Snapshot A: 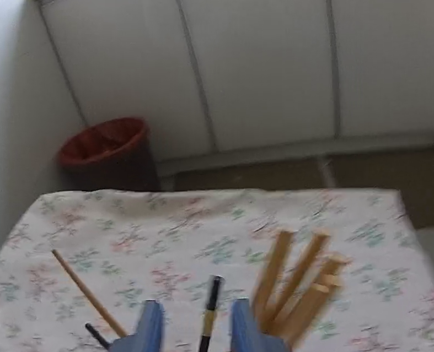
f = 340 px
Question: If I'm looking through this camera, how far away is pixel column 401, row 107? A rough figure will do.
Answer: Around 0.97 metres.

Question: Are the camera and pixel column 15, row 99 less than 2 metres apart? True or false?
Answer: True.

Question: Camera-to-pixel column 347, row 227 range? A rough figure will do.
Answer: Around 0.42 metres.

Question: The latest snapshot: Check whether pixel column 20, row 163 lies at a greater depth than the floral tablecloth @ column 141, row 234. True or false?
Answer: True.

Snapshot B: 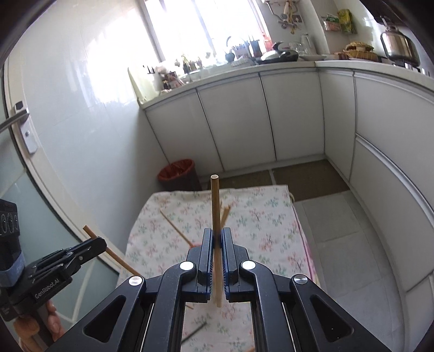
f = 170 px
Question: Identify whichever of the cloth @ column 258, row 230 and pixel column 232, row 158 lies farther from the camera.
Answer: Pixel column 232, row 158.

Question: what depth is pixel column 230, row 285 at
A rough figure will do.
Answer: Around 0.07 metres.

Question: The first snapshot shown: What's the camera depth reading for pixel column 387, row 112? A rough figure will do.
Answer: Around 0.99 metres.

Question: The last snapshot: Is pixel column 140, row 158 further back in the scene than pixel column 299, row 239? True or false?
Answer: True.

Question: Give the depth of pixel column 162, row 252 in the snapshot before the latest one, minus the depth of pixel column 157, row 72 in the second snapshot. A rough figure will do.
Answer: -0.74 metres.

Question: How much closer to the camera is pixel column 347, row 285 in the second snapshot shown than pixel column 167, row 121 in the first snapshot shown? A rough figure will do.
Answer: 0.58 metres.

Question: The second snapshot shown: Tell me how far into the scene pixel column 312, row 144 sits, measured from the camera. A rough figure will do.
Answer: Around 1.05 metres.

